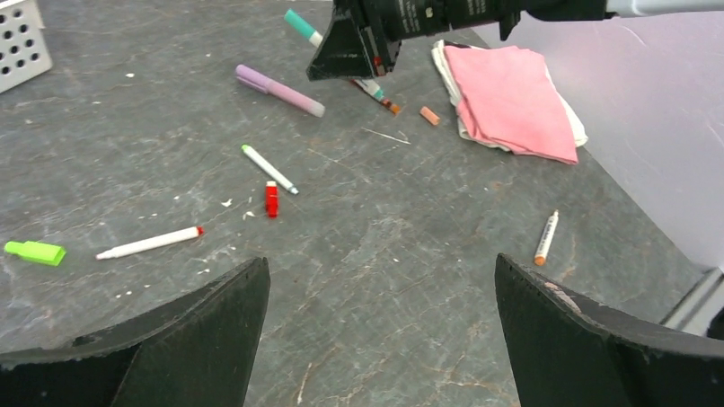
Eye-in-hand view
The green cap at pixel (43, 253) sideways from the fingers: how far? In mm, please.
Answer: Estimate: 267 mm to the left.
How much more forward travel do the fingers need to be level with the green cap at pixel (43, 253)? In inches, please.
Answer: 3.6 in in the pointing direction.
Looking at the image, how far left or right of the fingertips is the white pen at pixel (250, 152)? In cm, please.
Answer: Close to 14.7 cm to the left.
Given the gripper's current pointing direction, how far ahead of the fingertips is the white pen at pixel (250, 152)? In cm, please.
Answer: Around 24.6 cm forward.
